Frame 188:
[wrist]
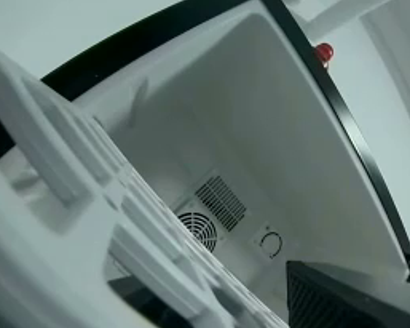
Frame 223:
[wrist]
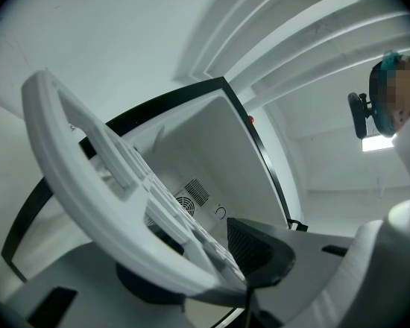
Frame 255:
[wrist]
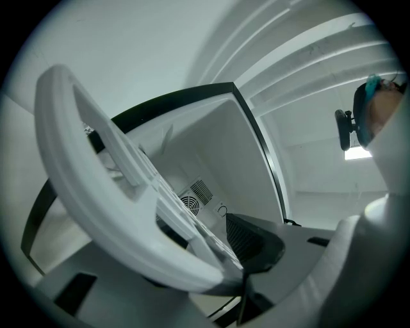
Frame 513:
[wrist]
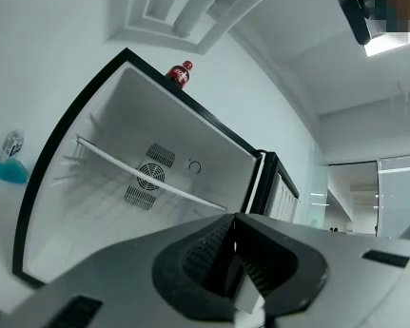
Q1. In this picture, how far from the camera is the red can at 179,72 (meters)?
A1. 0.333 m

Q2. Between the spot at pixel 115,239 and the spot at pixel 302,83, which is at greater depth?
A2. the spot at pixel 302,83

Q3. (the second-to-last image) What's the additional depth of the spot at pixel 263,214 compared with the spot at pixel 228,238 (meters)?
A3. 0.148 m

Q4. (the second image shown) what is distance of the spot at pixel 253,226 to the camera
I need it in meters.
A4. 0.071 m

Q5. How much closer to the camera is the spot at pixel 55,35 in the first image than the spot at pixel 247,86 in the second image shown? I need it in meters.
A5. 0.288 m

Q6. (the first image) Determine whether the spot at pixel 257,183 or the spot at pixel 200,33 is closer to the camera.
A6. the spot at pixel 200,33

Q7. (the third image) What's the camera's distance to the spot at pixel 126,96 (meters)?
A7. 0.338 m

